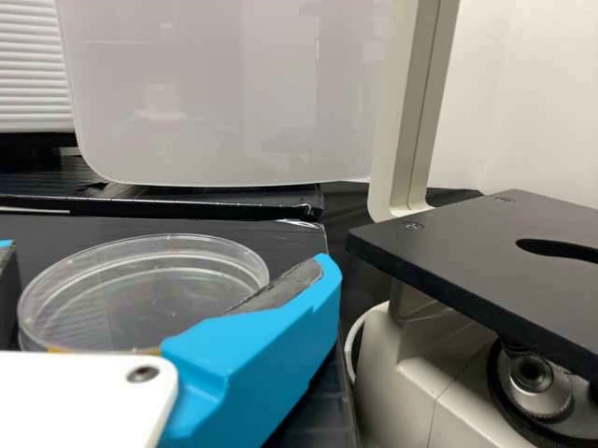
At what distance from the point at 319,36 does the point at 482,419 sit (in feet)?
1.086

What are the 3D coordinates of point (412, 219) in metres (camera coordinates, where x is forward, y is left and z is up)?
(0.273, -0.074, 0.002)

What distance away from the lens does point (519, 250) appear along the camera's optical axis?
22.7 centimetres

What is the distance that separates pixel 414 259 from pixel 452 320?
0.109 m

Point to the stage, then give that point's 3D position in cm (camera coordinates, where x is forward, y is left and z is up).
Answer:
[466,247], at (22.9, -9.1, -1.3)

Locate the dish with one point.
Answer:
(140, 288)

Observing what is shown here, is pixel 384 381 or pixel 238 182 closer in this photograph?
pixel 384 381

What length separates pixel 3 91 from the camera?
47.8 cm

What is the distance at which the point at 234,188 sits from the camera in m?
0.447

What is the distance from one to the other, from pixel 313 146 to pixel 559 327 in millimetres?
313

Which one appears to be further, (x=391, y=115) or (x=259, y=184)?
(x=259, y=184)

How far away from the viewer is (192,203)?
39.9 cm

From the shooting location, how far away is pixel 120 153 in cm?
38.6

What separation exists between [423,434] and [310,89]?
306 millimetres

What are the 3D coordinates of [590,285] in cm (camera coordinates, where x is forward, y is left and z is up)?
(19.0, -13.1, -2.8)

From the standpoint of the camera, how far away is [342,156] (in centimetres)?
44.7

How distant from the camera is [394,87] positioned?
28.9 cm

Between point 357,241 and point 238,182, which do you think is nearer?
point 357,241

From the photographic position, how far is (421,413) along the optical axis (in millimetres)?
268
